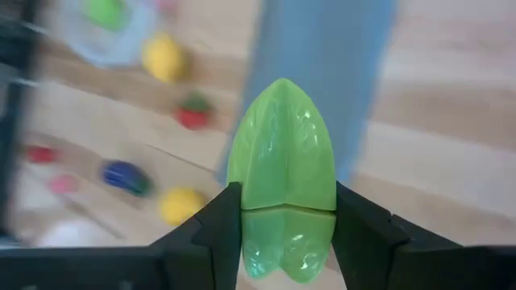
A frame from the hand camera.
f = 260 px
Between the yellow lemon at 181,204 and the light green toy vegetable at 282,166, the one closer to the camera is the light green toy vegetable.
